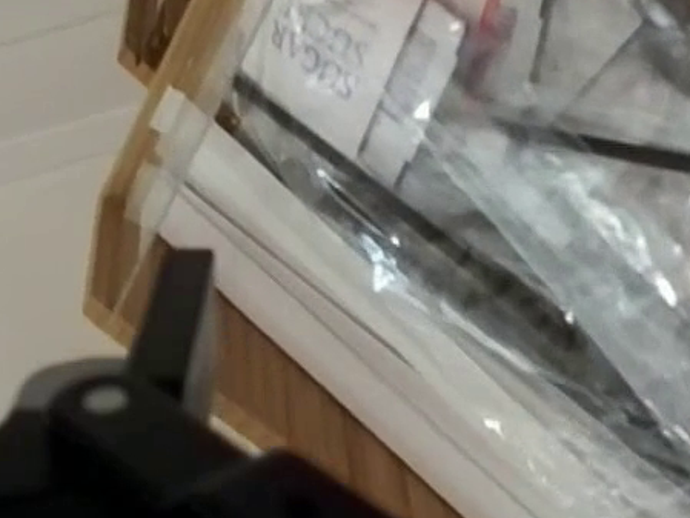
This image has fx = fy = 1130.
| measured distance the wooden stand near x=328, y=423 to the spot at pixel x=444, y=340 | 4.3cm |
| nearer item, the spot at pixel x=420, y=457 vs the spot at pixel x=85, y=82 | the spot at pixel x=420, y=457 |
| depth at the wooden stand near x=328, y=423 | 31.6cm |
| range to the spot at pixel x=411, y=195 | 28.3cm |
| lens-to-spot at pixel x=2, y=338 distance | 46.2cm |
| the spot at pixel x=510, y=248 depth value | 27.0cm |
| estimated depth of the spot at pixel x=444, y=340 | 29.7cm |
